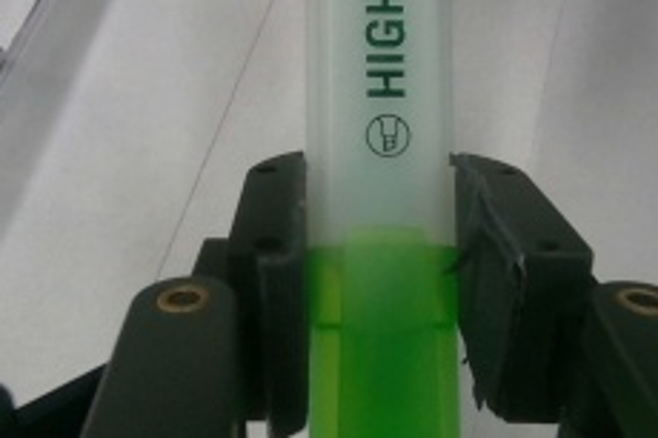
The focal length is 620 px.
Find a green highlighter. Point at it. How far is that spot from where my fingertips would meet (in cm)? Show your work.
Where the fingertips would meet: pixel (365, 239), depth ≈ 10.8 cm
Green highlighter: pixel (381, 253), depth ≈ 8.9 cm
Forward = object depth − fingertip depth = 8.9 − 10.8 = -1.9 cm
Right of the fingertips ≈ 0.2 cm
Down from the fingertips ≈ 0.3 cm
Straight-line distance = √(forward² + right² + down²) = √((-1.9)² + 0.2² + 0.3²) = 1.9 cm
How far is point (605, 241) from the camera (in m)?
0.172
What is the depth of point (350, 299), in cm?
8.8
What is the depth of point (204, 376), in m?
0.065
